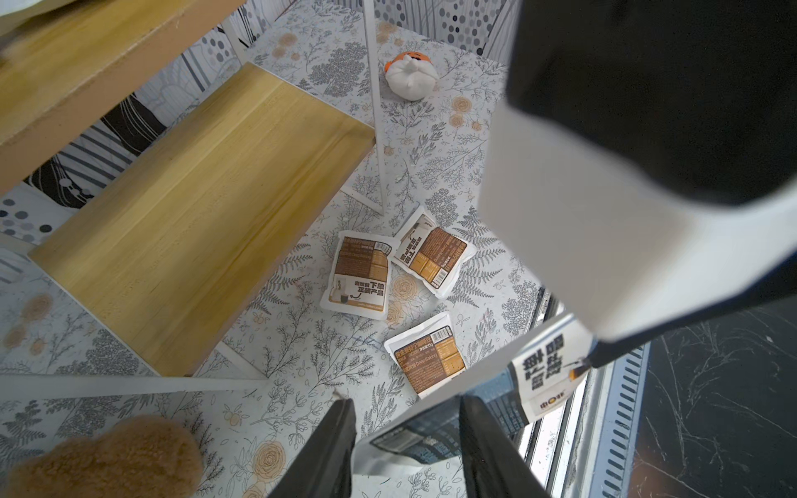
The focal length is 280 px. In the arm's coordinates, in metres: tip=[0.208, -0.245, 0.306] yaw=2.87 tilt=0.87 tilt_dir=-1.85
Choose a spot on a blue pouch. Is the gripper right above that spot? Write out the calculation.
Blue pouch: pixel (548, 366)
Going straight down, the gripper lands at: (403, 409)
Offset right in the picture ≈ 0.054 m
Offset up in the picture ≈ 0.012 m
Picture right, in the arm's axes = (cos(yaw), sin(yaw)) = (cos(2.87), sin(2.87)) = (-0.963, 0.268)
Picture up, in the arm's axes = (-sin(yaw), cos(yaw)) = (-0.268, -0.963)
Move = offset right × picture right + offset up × picture up = 0.054 × (-0.963, 0.268) + 0.012 × (-0.268, -0.963) = (-0.055, 0.003) m
New position = tip + move = (0.208, -0.245) + (-0.055, 0.003) = (0.153, -0.242) m
Length of the move = √((-0.055)² + 0.003²) = 0.055 m
Lined up (within 0.02 m)? 0.055 ≥ 0.02, so no
